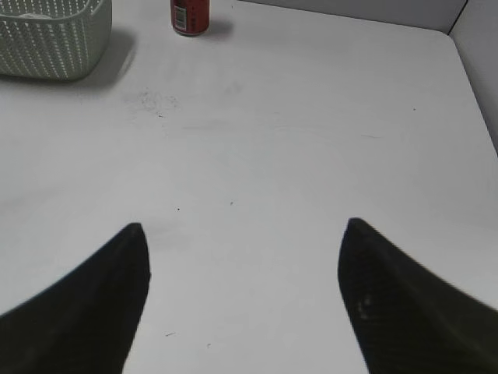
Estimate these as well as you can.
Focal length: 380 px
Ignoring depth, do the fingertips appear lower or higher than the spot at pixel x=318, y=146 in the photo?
lower
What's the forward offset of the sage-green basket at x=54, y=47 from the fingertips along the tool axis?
342 millimetres
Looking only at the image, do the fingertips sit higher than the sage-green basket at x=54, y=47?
no
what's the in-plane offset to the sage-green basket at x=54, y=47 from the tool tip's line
left: 202 millimetres, then up: 24 millimetres
